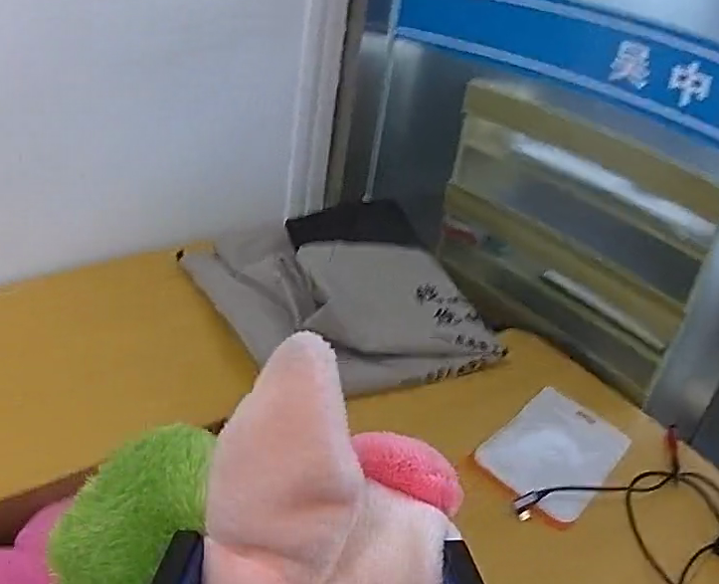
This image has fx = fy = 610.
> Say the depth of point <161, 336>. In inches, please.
Approximately 26.1in.
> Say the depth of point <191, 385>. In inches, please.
Approximately 23.4in.
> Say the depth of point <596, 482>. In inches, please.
Approximately 21.4in.
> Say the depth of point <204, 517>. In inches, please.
Approximately 4.5in.
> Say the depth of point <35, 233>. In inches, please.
Approximately 28.7in.
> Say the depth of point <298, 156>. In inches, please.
Approximately 37.7in.
